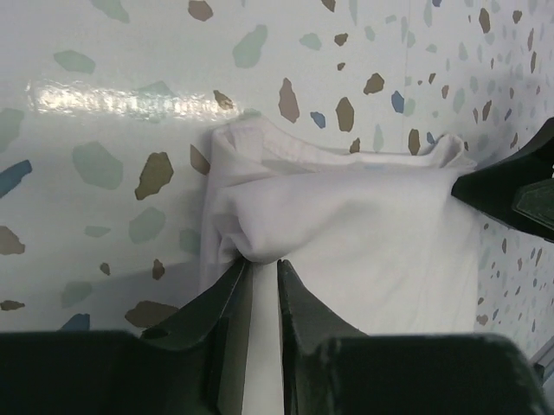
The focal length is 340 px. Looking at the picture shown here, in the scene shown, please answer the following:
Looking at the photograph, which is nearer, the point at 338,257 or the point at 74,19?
the point at 74,19

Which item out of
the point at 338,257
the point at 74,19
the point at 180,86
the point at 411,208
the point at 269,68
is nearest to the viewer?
the point at 74,19

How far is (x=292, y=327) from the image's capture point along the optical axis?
0.251 ft

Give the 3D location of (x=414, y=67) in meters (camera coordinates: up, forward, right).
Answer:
(0.095, 0.221, 0.087)

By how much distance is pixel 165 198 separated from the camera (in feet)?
0.448

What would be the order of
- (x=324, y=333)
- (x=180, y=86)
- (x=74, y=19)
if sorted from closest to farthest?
1. (x=324, y=333)
2. (x=74, y=19)
3. (x=180, y=86)

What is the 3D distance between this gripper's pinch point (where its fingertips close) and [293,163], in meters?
0.054

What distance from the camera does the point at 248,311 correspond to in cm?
13.3

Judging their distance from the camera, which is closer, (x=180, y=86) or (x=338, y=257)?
(x=180, y=86)

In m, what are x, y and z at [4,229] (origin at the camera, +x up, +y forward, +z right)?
(-0.006, 0.107, -0.089)

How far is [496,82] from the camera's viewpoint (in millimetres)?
294

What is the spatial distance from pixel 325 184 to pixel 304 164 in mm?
15

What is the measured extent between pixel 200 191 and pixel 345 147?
91 millimetres

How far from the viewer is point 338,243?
7.24 inches

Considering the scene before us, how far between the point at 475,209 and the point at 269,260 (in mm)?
221

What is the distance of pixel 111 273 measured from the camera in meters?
0.128

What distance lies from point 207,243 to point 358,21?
14.6 centimetres

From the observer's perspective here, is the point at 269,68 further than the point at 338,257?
No

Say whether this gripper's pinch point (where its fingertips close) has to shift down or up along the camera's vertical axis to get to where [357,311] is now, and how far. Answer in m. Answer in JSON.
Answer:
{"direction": "down", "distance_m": 0.035}

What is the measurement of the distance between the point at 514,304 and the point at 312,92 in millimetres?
399

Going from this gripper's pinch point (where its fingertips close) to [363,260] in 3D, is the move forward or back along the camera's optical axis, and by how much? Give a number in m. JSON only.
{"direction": "forward", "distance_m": 0.048}

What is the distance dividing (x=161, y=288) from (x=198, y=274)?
0.017 metres

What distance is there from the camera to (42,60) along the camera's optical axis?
106 millimetres

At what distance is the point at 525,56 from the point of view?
12.65 inches

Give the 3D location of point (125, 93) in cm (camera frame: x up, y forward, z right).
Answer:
(4.2, 12.2, -5.7)

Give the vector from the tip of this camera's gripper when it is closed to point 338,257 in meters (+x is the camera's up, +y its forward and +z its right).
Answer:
(-0.001, 0.037, 0.039)

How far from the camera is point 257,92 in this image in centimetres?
15.4
